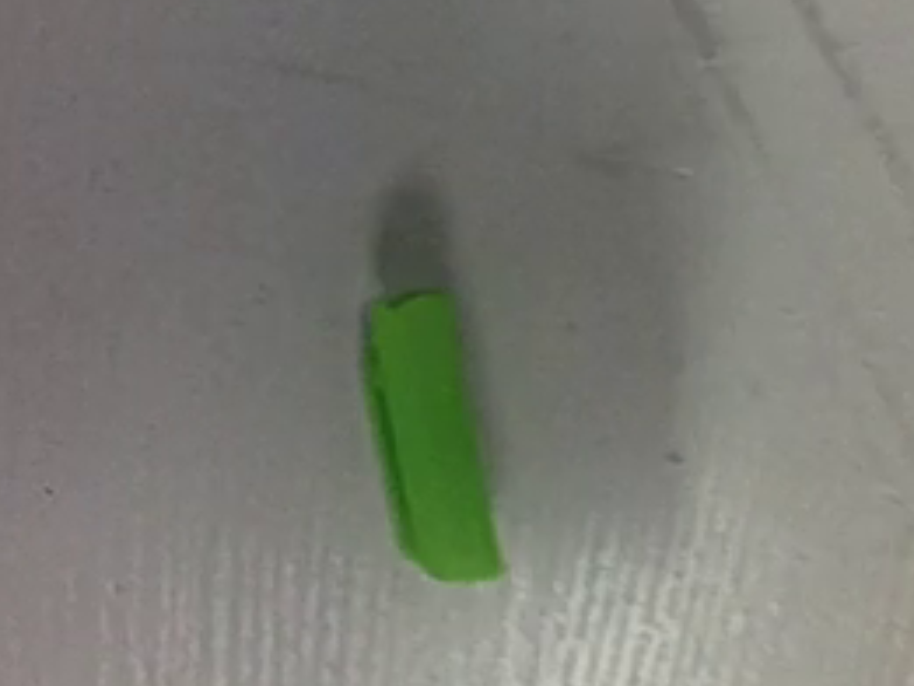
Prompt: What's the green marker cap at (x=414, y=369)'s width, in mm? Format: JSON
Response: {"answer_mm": 14}

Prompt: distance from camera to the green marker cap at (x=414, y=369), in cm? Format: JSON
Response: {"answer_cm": 16.6}

